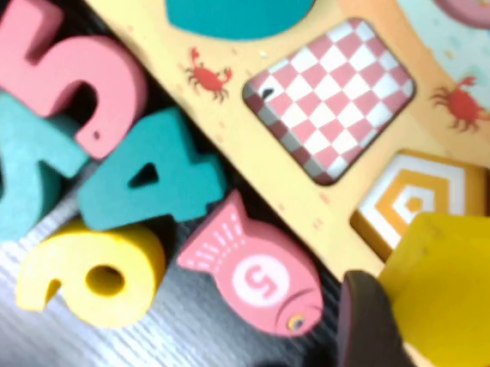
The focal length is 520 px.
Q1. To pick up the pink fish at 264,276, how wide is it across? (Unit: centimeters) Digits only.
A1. 2.5

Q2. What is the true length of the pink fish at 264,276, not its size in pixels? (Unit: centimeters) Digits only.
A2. 4.3

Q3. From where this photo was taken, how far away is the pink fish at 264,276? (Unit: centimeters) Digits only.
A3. 14.2

